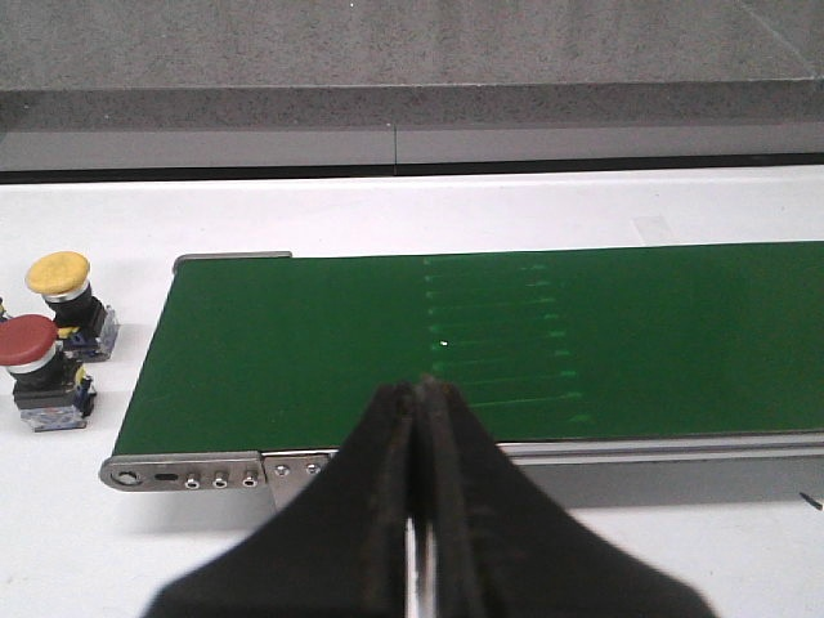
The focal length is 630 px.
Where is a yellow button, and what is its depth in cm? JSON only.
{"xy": [58, 273], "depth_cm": 41.0}
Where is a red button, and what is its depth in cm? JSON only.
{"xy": [27, 335], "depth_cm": 37.0}
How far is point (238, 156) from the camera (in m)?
0.607
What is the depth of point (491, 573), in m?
0.062
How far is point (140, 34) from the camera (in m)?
0.632
